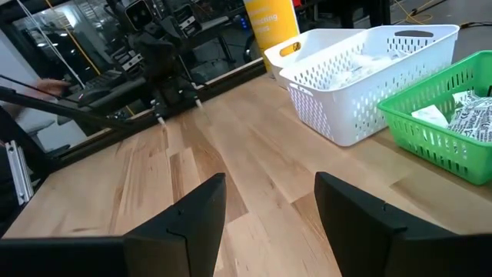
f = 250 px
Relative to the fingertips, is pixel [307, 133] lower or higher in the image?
In the image, pixel [307, 133] appears higher than the fingertips.
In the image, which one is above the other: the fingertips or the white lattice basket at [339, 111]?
In the image, the white lattice basket at [339, 111] is above the fingertips.
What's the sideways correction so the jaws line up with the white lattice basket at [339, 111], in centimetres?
For the white lattice basket at [339, 111]: 8.9 centimeters to the right.
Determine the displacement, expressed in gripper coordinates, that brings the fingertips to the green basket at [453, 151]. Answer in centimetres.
The fingertips will meet the green basket at [453, 151] after a gripper-frame move of 16.1 centimeters to the right, 2.8 centimeters down and 9.8 centimeters forward.
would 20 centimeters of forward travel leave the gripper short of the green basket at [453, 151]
No
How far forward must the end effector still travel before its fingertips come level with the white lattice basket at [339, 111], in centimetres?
18.1 centimeters more.
